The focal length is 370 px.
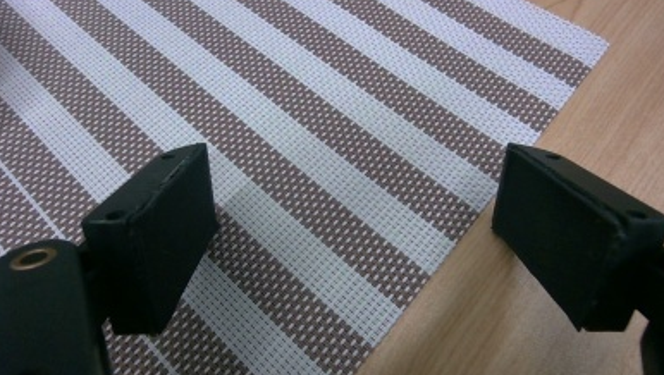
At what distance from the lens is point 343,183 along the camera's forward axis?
10.6 cm

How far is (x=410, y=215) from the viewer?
0.10m

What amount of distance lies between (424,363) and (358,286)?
2.3 centimetres

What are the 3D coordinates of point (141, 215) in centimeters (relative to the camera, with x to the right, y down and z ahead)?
(-3.2, 0.5, 6.3)

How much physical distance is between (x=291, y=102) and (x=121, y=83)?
5.7 centimetres

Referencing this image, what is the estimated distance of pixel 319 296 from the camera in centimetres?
9.4

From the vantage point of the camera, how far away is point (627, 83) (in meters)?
0.12

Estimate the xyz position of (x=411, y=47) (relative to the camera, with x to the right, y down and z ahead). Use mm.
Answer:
(27, -48, 126)

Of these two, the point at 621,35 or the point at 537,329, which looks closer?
the point at 537,329

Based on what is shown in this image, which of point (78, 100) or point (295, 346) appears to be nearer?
point (295, 346)

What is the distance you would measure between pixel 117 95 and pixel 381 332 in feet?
0.35

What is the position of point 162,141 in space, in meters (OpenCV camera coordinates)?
(-0.051, -0.014, 0.112)

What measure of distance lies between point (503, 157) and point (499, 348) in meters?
0.05

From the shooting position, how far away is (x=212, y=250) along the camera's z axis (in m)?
0.10

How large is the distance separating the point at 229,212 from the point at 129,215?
43 mm

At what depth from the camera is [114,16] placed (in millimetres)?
133

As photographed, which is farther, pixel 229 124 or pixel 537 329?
pixel 229 124

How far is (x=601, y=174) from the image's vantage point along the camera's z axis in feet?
0.35

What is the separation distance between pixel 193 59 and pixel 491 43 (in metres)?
0.10

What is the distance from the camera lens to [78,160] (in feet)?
0.36

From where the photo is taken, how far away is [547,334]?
0.298ft
